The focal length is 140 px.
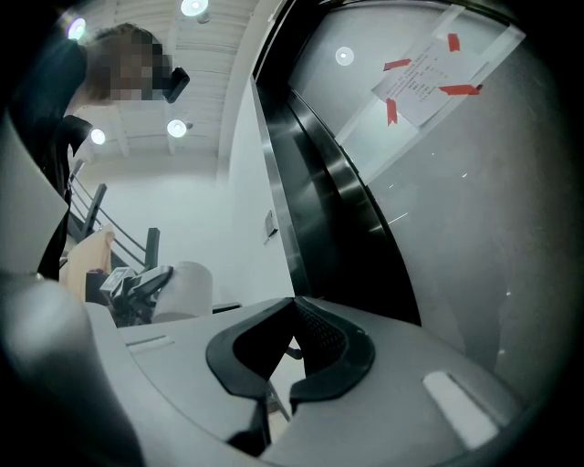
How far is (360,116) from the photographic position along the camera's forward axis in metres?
0.35

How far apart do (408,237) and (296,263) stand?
28.6cm

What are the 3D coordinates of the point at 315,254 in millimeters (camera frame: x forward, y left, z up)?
(309, -50, -57)

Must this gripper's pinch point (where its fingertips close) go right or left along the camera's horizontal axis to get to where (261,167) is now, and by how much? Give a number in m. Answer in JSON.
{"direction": "left", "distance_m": 0.166}

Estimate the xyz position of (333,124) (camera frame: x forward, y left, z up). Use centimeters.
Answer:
(46.3, -16.1, 42.3)

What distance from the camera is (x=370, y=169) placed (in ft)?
1.19

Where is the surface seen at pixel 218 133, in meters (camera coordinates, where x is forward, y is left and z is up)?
(3.731, 2.501, 3.223)

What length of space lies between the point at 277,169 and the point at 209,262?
11.022 ft

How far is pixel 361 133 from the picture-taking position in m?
0.37

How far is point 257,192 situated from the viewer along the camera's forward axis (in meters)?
0.75

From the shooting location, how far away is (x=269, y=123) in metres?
0.51

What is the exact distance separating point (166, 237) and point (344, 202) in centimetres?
406.6

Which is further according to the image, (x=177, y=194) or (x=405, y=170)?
(x=177, y=194)

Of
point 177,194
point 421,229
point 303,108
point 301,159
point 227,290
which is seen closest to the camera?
point 421,229

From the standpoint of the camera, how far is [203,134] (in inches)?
140.57

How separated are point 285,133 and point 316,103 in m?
0.26

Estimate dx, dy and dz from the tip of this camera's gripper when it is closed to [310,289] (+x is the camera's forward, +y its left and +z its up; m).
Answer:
(0.162, -0.042, -0.069)

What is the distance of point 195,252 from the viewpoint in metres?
2.91

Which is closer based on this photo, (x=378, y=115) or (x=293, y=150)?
(x=378, y=115)

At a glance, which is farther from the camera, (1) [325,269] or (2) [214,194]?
(2) [214,194]

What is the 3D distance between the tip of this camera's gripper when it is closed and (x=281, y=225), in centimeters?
27.8

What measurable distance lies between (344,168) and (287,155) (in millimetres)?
198

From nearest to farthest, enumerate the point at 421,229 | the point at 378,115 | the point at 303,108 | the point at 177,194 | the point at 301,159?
the point at 421,229
the point at 378,115
the point at 301,159
the point at 303,108
the point at 177,194

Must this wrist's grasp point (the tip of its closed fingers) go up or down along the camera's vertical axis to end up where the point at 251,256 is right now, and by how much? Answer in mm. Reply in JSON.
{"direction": "down", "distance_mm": 145}

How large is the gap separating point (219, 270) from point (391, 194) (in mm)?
3483

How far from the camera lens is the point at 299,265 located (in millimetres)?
298

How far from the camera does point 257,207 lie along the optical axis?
0.76m
